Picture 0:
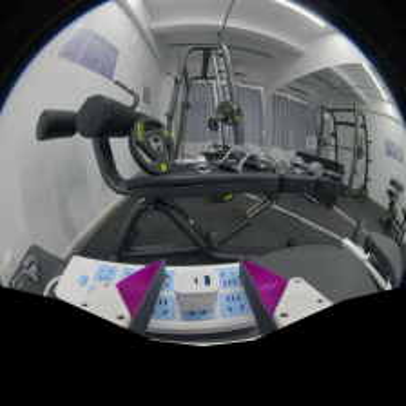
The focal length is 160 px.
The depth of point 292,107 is 373.4 cm.
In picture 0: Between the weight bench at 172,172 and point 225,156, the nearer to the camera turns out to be the weight bench at 172,172.
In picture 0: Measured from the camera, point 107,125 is 36.6 cm away.
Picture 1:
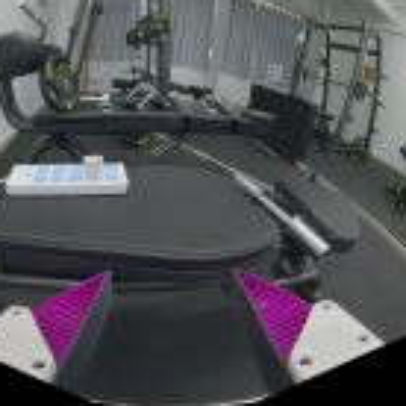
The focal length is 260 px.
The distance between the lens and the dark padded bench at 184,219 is 54.9 cm.
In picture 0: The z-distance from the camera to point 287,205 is 190.7 cm.
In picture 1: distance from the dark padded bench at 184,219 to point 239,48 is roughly 515.4 cm
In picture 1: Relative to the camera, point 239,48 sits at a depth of 454.2 cm.
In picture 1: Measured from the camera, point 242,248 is 51.1 cm away.
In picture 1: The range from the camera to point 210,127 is 115.7 cm.
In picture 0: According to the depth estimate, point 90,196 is 110.7 cm from the camera.
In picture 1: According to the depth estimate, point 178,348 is 84.6 cm from the camera.
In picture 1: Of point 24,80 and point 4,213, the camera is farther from point 24,80.
